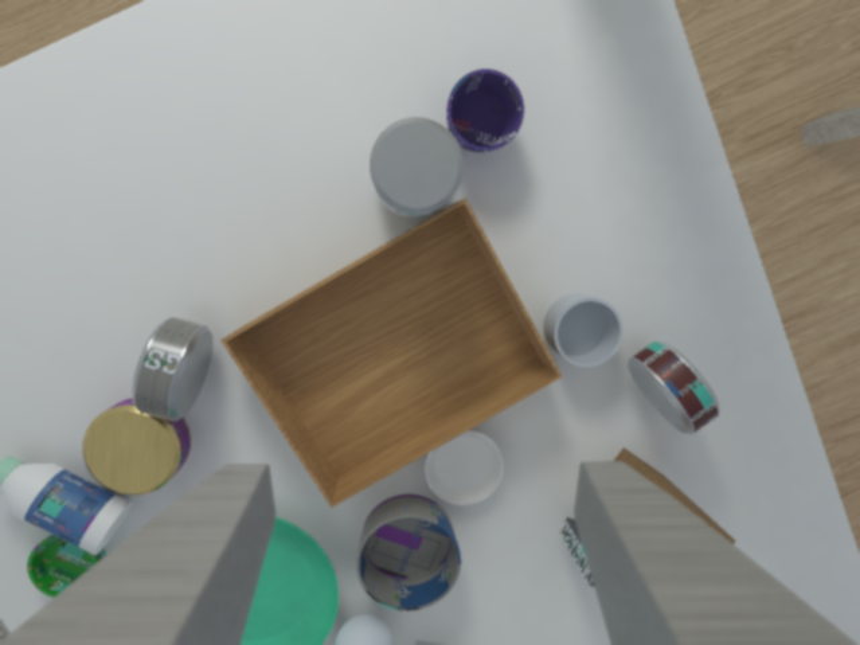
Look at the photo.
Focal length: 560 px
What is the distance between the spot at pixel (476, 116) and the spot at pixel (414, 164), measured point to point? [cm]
14.3 centimetres
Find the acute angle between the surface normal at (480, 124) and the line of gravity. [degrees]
0°
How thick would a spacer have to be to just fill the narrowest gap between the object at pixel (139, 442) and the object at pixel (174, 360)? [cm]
0.6 centimetres
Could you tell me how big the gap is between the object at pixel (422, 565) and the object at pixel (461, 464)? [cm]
1.0 centimetres
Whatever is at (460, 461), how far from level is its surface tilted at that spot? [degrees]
0°
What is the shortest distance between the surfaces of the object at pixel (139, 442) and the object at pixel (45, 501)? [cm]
1.1 centimetres
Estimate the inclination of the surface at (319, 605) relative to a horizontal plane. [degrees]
25°
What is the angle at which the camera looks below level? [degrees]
80°
